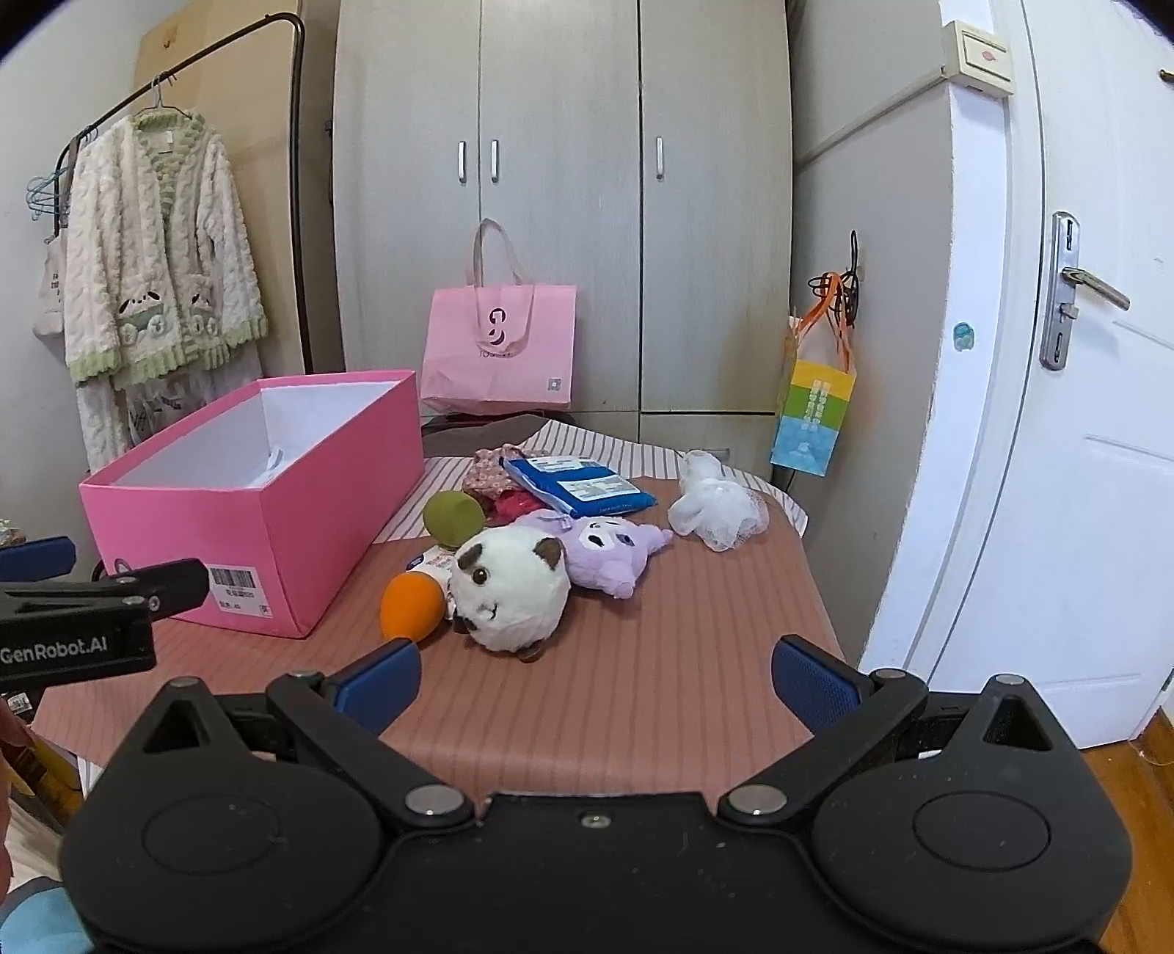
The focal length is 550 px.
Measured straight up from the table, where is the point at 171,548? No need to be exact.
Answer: roughly 7 cm
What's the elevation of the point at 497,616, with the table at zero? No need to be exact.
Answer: roughly 4 cm
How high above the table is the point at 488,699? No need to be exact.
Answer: roughly 0 cm
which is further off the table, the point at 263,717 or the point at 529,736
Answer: the point at 263,717
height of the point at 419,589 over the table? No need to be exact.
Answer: roughly 4 cm
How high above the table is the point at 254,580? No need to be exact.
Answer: roughly 5 cm
